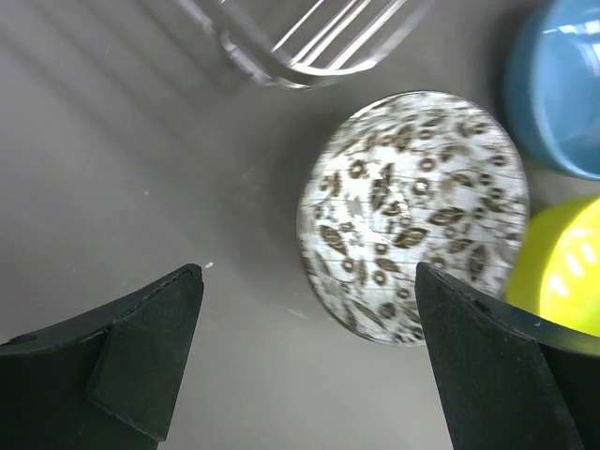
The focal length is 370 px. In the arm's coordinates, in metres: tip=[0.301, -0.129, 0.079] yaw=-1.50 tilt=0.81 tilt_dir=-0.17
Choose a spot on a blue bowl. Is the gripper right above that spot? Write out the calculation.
Blue bowl: at (550, 89)
Going straight down, the gripper lands at: (302, 267)
Gap right in the picture ≈ 0.175 m
Gap up in the picture ≈ 0.098 m
Picture right, in the arm's axes = (cos(yaw), sin(yaw)) = (cos(-1.50), sin(-1.50)) = (0.071, -0.997)
Picture up, in the arm's axes = (-sin(yaw), cos(yaw)) = (0.997, 0.071)
Move = gap right × picture right + gap up × picture up = 0.175 × (0.071, -0.997) + 0.098 × (0.997, 0.071) = (0.110, -0.168) m
New position = tip + move = (0.301, -0.129) + (0.110, -0.168) = (0.411, -0.297) m
Length of the move = √(0.110² + (-0.168)²) = 0.201 m
Lined up (within 0.02 m)? 0.201 ≥ 0.02, so no
